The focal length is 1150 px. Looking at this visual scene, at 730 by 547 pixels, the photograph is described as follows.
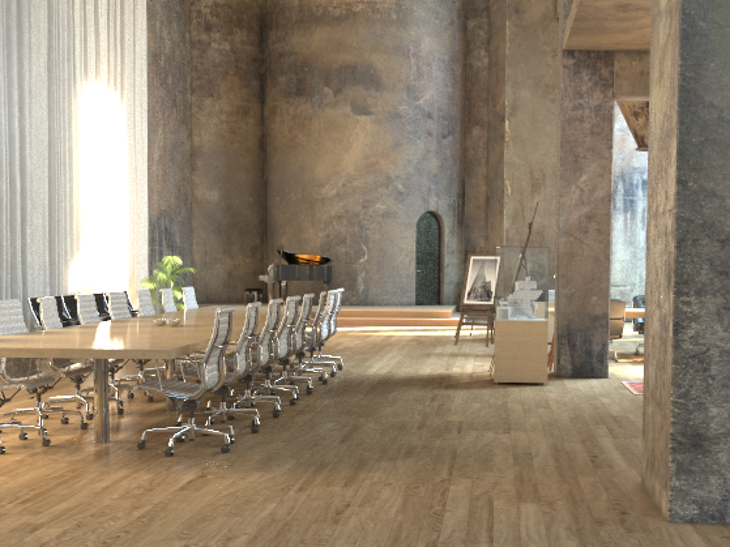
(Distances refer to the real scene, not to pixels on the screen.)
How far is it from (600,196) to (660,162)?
7.12 metres

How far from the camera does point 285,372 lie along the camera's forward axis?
11920mm

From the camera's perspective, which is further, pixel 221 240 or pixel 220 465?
pixel 221 240

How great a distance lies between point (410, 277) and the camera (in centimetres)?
2746

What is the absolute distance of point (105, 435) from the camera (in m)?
8.62

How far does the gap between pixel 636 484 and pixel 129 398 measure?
6.00 meters

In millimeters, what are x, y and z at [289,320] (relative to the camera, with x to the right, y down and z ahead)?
(-715, 455, 11054)

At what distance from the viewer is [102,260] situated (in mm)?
21037

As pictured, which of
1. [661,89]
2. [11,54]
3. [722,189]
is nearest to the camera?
[722,189]

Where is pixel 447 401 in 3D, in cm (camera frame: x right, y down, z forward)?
(80, 125, 1114)

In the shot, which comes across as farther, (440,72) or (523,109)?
(440,72)

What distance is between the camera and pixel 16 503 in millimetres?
6458

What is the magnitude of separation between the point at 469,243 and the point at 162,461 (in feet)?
70.9

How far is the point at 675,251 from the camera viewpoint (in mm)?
5818

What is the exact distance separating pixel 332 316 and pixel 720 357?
28.9 feet

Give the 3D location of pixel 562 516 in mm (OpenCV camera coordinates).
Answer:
(1050, 1296, 5999)

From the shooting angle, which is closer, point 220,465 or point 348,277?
point 220,465

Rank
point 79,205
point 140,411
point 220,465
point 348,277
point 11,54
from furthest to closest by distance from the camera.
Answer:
1. point 348,277
2. point 79,205
3. point 11,54
4. point 140,411
5. point 220,465

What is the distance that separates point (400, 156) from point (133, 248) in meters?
7.28

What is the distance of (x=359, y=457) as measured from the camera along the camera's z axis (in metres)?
7.90

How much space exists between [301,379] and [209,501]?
5372 mm

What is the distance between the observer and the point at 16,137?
17.4 metres

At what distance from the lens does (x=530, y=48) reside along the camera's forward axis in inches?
802
